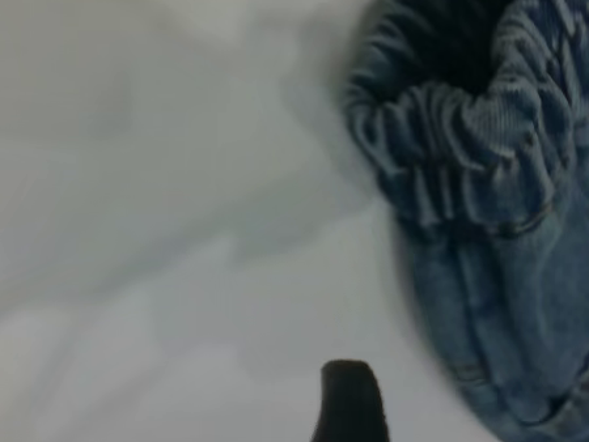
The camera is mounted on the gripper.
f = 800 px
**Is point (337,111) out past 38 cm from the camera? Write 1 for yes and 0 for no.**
0

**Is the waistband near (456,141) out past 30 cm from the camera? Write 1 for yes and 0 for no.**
0

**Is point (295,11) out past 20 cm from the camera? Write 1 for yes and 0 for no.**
0

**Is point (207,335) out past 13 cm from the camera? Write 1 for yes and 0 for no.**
1

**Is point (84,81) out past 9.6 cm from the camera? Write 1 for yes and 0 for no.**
1

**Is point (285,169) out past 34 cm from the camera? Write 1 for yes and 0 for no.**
0

